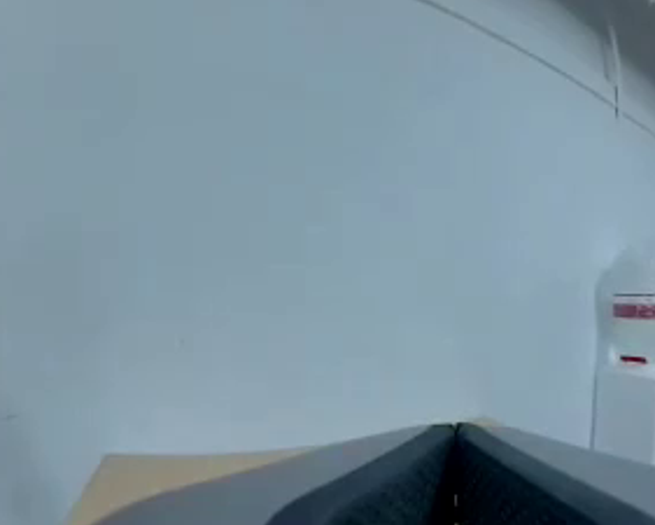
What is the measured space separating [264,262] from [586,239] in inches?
54.49

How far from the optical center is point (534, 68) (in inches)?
52.90

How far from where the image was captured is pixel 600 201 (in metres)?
1.383

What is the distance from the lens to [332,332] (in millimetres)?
966

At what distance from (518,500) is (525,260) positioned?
1.330m

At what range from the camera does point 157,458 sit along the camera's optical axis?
784 mm

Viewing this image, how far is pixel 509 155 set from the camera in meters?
1.228

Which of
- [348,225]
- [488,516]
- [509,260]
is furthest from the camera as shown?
[509,260]

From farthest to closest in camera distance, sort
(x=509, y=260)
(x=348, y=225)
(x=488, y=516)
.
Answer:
(x=509, y=260)
(x=348, y=225)
(x=488, y=516)

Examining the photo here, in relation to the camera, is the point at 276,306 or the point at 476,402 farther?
the point at 476,402

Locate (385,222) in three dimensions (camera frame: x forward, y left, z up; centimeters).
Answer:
(104.8, -16.9, 11.9)

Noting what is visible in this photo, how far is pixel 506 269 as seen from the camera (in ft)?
3.804

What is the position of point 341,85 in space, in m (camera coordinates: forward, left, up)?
(1.058, -0.019, 0.550)

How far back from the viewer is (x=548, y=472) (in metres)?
0.062

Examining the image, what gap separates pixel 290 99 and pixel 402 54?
0.461 meters

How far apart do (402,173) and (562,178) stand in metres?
0.843

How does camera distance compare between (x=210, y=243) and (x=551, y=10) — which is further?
(x=551, y=10)

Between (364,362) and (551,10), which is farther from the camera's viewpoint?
(551,10)

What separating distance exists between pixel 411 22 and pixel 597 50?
1.446 m

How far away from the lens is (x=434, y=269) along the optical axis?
107.6 centimetres

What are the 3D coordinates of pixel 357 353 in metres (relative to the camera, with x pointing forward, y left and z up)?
(0.978, -0.076, -0.252)

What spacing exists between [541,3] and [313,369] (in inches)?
83.93

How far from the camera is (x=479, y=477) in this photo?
83 millimetres
